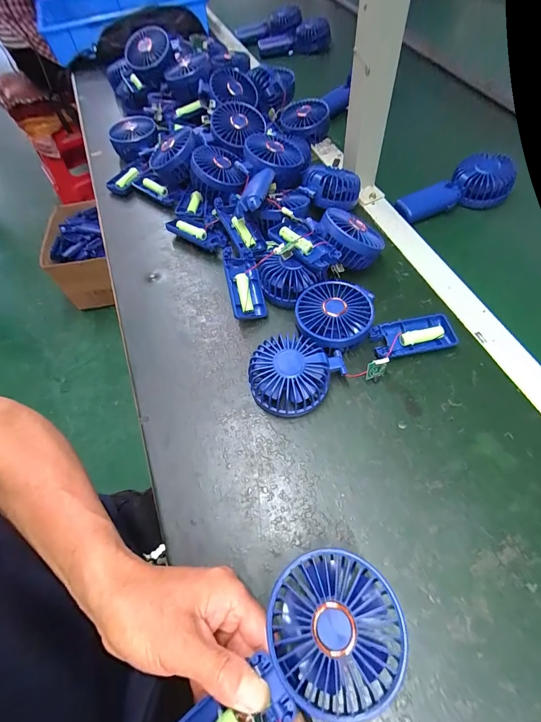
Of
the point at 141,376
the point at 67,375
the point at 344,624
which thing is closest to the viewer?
the point at 344,624

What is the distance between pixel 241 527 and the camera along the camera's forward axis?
312 millimetres

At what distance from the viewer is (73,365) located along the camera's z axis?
4.298 feet

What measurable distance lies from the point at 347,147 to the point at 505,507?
20.31 inches

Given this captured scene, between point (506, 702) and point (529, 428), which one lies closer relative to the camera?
point (506, 702)

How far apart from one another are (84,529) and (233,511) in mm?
125

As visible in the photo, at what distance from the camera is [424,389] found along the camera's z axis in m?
0.373

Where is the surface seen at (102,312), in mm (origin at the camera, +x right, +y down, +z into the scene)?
(-672, -193, 1344)

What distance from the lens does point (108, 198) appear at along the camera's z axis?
1.867 ft

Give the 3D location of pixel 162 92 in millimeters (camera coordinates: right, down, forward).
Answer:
(-200, -498, 624)

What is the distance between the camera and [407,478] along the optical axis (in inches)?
12.86

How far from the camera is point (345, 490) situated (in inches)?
12.70

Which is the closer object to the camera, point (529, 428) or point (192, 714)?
point (192, 714)

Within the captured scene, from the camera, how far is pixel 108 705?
10.89 inches

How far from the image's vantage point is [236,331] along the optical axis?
426mm

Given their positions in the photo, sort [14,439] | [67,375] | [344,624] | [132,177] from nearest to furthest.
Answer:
1. [344,624]
2. [14,439]
3. [132,177]
4. [67,375]

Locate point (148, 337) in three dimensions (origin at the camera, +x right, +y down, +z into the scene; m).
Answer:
(-0.153, -0.029, 0.423)

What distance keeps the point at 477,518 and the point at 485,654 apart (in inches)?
3.83

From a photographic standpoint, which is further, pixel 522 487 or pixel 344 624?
pixel 522 487

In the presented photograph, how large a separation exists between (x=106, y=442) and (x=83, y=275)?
59.0 centimetres

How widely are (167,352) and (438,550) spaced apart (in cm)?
34.6

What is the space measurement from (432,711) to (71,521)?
302 mm

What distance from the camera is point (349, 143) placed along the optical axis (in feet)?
1.672
